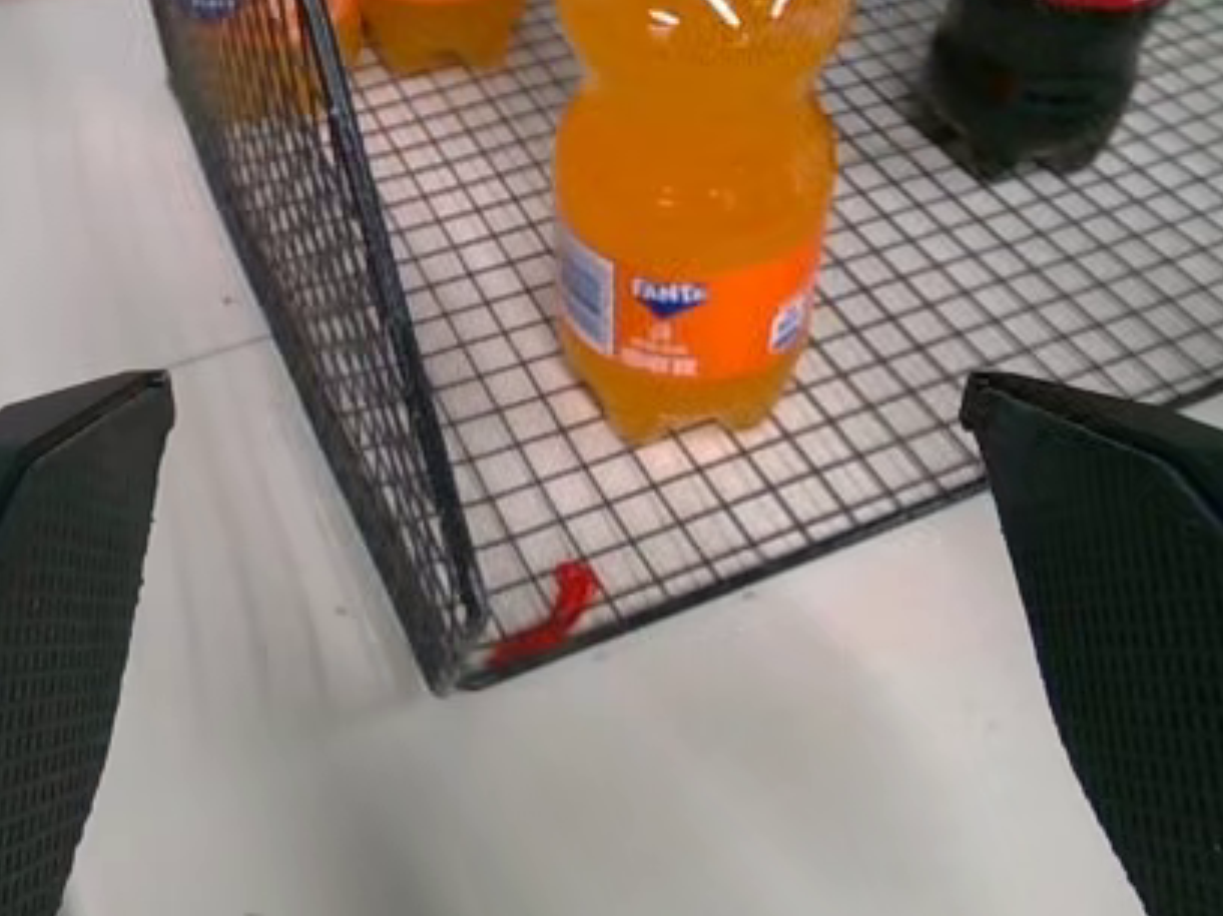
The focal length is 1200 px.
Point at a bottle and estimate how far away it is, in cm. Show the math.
Position in the image: (692, 127)
Endpoints: (579, 88), (819, 92)
Size in the image = sqrt((819 - 579)**2 + (92 - 88)**2) = 240 px
Actual size ~ 4.9 cm
Depth = focal length * actual size / size in the image = 1200 * 4.9 / 240 = 24.5 cm
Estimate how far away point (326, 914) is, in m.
0.221
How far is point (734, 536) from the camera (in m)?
0.280
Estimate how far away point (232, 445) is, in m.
0.302
